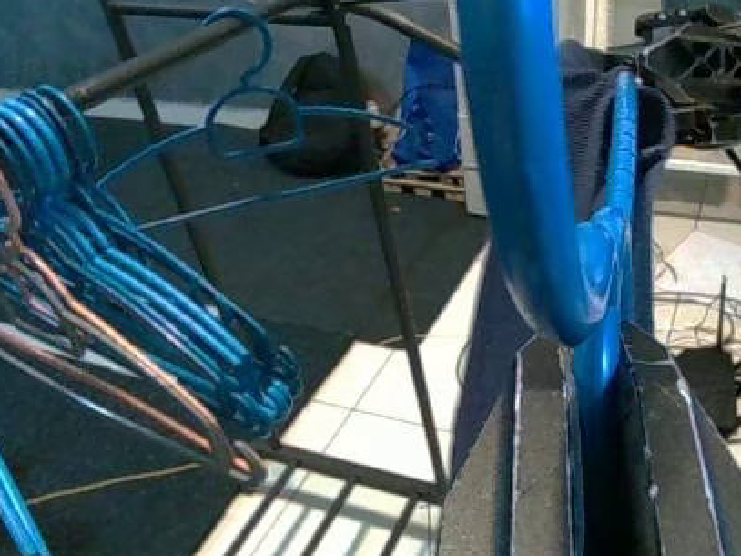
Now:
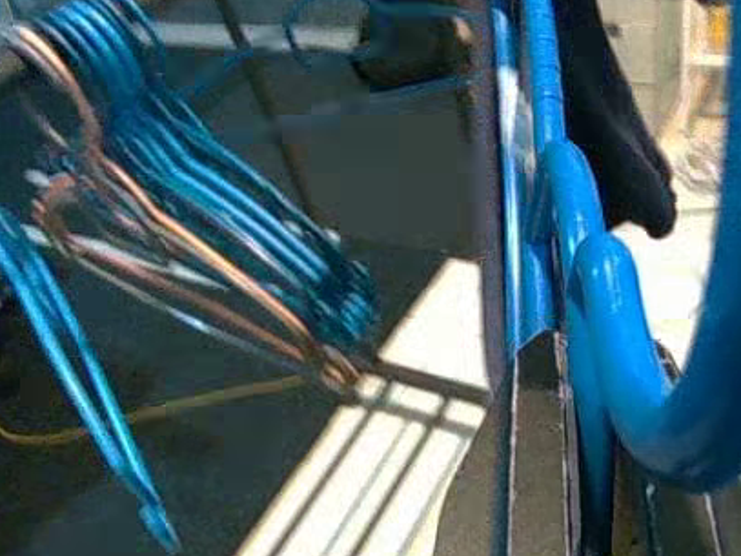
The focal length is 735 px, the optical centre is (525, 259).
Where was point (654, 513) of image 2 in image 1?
on the gripper
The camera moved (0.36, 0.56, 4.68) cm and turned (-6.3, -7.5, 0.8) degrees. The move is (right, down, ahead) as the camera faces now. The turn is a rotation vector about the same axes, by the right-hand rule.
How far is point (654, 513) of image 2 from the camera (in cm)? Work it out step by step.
Match in image 1: it moves with the camera, so can't triangulate
Depth by eye ≈ 6.8 cm
